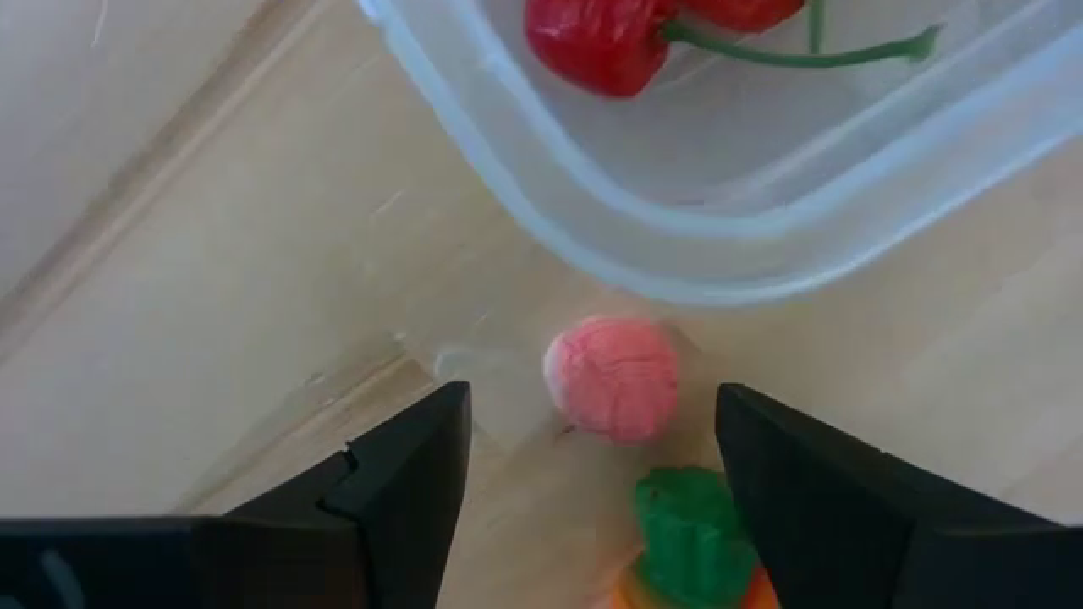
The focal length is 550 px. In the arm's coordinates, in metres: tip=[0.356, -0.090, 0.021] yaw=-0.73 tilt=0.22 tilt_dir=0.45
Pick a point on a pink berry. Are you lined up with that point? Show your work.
Pink berry: at (611, 373)
Where the gripper would land: (592, 395)
Offset right in the picture ≈ 0.005 m
Offset up in the picture ≈ 0.005 m
Picture right, in the arm's axes = (cos(yaw), sin(yaw)) = (cos(-0.73), sin(-0.73)) = (0.745, -0.667)
Picture up, in the arm's axes = (-sin(yaw), cos(yaw)) = (0.667, 0.745)
Move = offset right × picture right + offset up × picture up = 0.005 × (0.745, -0.667) + 0.005 × (0.667, 0.745) = (0.007, 0.000) m
Target = tip + move = (0.356, -0.090) + (0.007, 0.000) = (0.363, -0.090) m
Distance to move = √(0.007² + 0.000²) = 0.007 m
Lined up (within 0.02 m)? 0.007 < 0.02, so yes
